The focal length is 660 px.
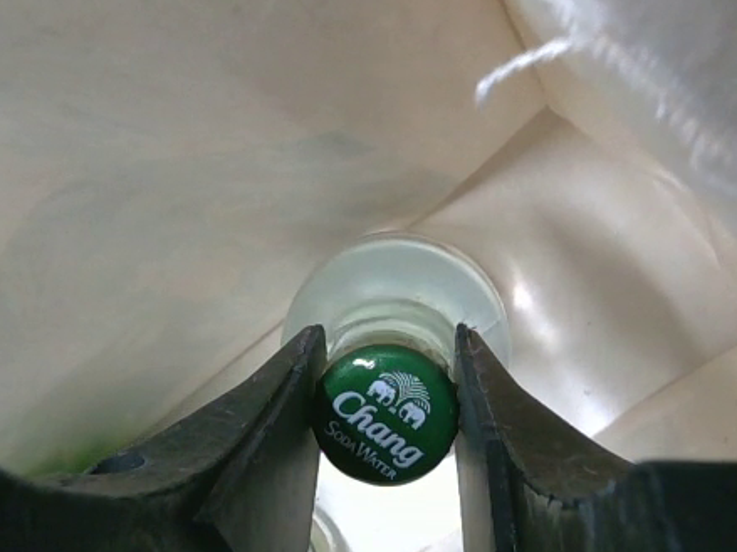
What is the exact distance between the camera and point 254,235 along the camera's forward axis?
8.51 inches

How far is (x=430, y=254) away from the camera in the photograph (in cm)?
16.9

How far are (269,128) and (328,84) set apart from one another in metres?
0.018

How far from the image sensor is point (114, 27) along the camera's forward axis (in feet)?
0.253

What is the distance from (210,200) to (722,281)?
20.0cm

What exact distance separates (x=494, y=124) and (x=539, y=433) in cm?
15.2

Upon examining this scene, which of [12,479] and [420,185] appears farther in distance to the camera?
[420,185]

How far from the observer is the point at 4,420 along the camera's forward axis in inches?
7.71

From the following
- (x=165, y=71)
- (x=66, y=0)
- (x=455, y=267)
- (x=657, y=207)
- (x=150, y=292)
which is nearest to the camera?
(x=66, y=0)

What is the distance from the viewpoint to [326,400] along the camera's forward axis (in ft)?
0.331

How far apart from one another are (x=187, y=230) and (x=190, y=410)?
0.158m

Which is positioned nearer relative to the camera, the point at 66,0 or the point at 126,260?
the point at 66,0

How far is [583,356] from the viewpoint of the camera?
27.1 centimetres

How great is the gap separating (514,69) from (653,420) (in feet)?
0.494

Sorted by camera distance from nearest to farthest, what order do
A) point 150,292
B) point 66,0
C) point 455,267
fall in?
point 66,0, point 455,267, point 150,292

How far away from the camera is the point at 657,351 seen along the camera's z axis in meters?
0.262

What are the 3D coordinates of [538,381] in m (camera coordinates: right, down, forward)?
(0.072, 0.045, 0.277)

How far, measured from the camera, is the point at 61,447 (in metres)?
0.252

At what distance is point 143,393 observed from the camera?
28.3 centimetres

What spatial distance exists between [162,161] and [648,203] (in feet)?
0.647

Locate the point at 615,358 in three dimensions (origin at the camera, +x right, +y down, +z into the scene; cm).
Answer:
(10.2, 3.4, 26.7)

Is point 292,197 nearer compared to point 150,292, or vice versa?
point 292,197

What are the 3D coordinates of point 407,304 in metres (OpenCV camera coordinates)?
(0.009, 0.007, 0.155)
